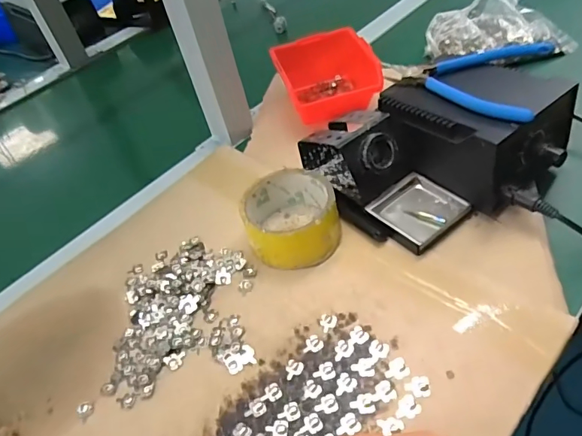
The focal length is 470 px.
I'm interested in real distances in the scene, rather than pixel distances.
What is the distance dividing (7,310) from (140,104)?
2.144ft

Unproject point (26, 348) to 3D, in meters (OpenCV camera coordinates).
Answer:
(-0.232, 0.114, 0.410)

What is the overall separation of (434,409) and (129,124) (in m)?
0.868

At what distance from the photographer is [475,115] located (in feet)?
1.292

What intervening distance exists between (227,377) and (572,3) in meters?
1.085

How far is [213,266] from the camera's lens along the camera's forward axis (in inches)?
17.34

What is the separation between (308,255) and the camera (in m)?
0.411

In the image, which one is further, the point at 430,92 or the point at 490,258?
the point at 430,92

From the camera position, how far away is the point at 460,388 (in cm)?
33.0

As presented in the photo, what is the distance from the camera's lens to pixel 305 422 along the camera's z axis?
333 millimetres

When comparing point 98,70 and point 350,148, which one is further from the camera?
point 98,70

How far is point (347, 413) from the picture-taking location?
1.091ft

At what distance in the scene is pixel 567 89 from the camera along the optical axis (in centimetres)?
40.9

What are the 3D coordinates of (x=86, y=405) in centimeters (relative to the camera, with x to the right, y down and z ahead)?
(-16.0, 14.7, 36.7)

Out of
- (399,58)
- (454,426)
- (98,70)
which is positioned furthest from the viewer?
(399,58)

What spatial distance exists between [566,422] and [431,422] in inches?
34.08

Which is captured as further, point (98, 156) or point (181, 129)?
point (181, 129)

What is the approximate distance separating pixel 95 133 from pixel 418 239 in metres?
0.742

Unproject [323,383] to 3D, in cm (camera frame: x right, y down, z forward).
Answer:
(2.5, 12.4, 35.1)

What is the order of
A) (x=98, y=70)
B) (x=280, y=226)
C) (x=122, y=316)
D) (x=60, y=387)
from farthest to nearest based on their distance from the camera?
(x=98, y=70) > (x=280, y=226) > (x=122, y=316) > (x=60, y=387)

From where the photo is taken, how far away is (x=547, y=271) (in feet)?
1.234

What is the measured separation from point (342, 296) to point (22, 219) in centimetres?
67.9

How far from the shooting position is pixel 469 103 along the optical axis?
402mm
